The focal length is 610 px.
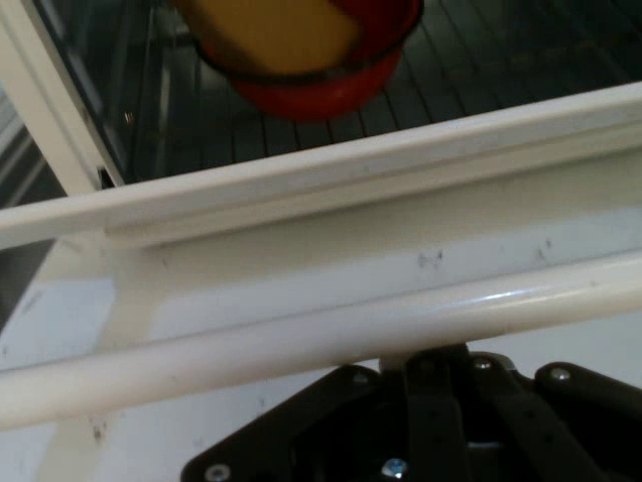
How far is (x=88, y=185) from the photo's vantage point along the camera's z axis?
372 mm

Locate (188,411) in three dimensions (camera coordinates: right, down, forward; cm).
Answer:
(-7.7, 10.0, 35.8)

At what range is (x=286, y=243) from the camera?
0.43m

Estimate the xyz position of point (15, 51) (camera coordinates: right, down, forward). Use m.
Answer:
(-0.150, -0.093, 0.303)

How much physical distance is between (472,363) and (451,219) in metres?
0.29

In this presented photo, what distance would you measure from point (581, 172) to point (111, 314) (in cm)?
33.9

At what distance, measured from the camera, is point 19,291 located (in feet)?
1.48

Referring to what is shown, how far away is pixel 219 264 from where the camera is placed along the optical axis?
43.1 centimetres

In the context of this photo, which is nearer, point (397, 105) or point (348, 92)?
point (348, 92)

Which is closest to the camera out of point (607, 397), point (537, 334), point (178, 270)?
point (607, 397)

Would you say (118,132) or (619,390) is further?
(118,132)

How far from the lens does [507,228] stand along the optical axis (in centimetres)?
40.8

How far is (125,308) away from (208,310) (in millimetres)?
60

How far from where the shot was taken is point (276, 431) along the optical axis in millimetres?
114

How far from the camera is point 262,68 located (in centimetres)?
39.8

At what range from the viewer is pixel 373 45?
436 millimetres

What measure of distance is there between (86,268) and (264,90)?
0.19 meters

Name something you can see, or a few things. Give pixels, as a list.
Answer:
- white handle bar (301,336)
